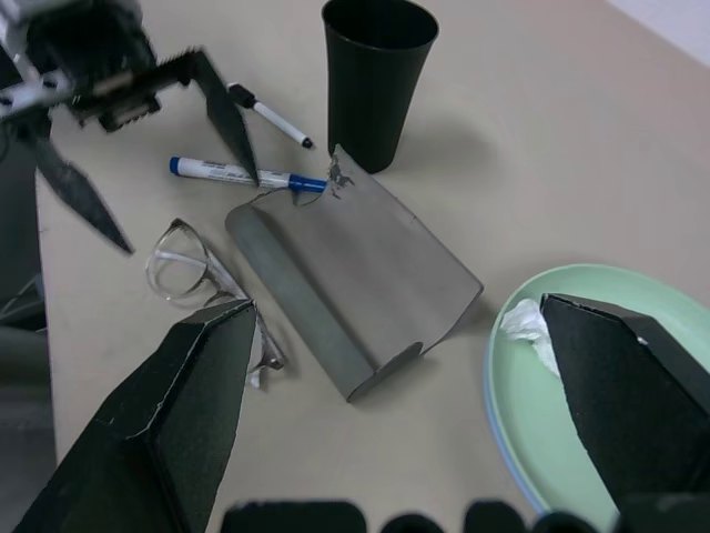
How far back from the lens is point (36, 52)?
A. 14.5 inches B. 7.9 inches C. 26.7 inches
B. 7.9 inches
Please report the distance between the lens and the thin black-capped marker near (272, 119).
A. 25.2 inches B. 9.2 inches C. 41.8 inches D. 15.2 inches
D. 15.2 inches
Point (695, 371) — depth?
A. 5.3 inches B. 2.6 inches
B. 2.6 inches
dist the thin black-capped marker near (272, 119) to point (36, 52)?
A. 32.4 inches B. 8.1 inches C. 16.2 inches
B. 8.1 inches
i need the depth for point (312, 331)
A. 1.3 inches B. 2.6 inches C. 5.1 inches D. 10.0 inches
D. 10.0 inches
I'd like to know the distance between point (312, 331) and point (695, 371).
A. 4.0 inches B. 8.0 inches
B. 8.0 inches
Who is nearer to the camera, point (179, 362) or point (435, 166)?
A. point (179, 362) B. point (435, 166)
A. point (179, 362)
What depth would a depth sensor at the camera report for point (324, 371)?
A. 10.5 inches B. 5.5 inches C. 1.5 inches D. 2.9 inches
A. 10.5 inches
